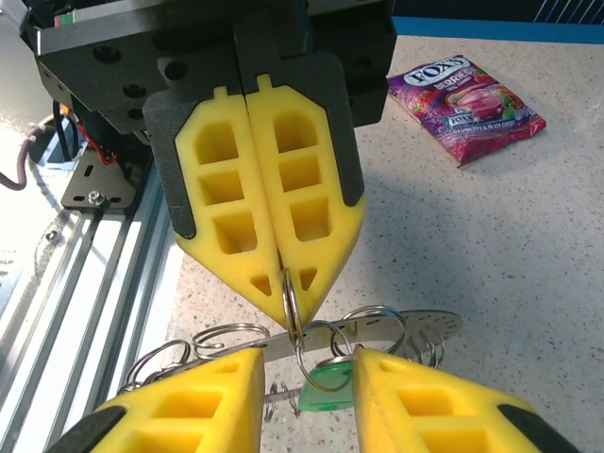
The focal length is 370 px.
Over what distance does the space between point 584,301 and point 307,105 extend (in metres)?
0.348

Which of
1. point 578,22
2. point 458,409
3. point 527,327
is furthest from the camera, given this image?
point 578,22

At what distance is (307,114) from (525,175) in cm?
39.0

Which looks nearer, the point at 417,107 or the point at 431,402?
the point at 431,402

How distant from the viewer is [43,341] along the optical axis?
0.286 metres

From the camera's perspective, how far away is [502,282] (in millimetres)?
328

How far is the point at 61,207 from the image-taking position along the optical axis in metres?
0.354

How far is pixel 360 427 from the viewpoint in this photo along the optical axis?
3.39 inches

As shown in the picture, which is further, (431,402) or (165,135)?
(165,135)

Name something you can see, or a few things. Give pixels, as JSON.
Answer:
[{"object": "keyring", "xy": [420, 325]}]

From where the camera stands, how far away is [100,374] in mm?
277

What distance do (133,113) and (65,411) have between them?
245 millimetres

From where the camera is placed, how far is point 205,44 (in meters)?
0.101

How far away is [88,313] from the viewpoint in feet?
0.983

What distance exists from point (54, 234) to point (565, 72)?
659 mm

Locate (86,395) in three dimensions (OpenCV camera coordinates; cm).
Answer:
(-15.9, 12.1, 26.7)

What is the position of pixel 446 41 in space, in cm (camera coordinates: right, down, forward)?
(21.1, -27.7, 53.9)

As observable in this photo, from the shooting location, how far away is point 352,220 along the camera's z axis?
99 mm
